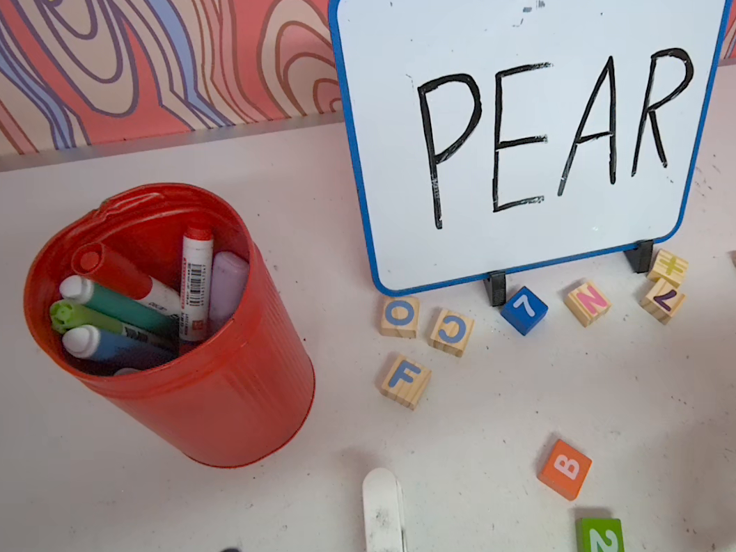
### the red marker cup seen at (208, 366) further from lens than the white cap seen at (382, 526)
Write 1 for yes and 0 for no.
0

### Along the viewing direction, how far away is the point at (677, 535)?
11.4 in, roughly.

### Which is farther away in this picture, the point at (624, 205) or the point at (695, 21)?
My answer is the point at (624, 205).

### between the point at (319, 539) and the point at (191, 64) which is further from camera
The point at (191, 64) is farther.

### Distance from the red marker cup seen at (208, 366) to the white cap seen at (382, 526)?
Around 5.6 in.

